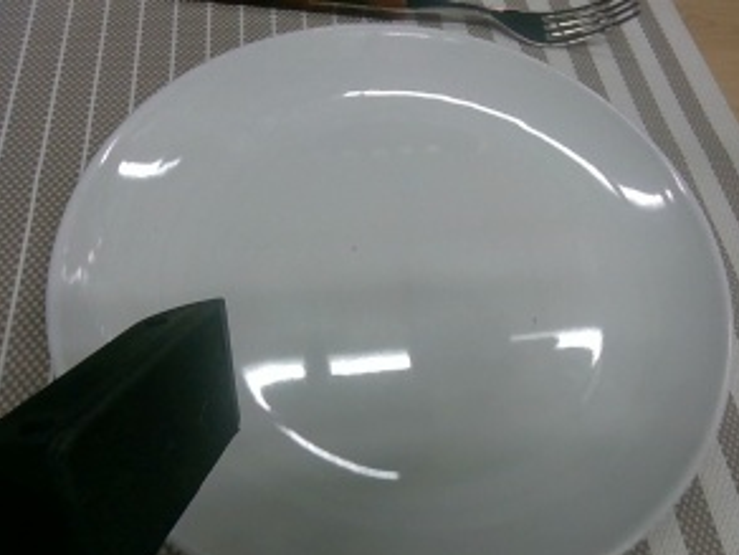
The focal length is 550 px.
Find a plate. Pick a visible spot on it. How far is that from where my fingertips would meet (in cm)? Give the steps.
Where the fingertips would meet: at (502, 335), depth ≈ 11.2 cm
Plate: at (398, 290), depth ≈ 17.5 cm
Ahead = object depth - fingertip depth = 17.5 - 11.2 = 6.3 cm
Right of the fingertips ≈ -2.7 cm
Down from the fingertips ≈ -1.1 cm
Straight-line distance = √(ahead² + right² + down²) = √(6.3² + (-2.7)² + (-1.1)²) = 6.9 cm
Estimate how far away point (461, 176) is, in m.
0.20
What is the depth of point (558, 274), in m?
0.19
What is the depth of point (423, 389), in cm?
16.1
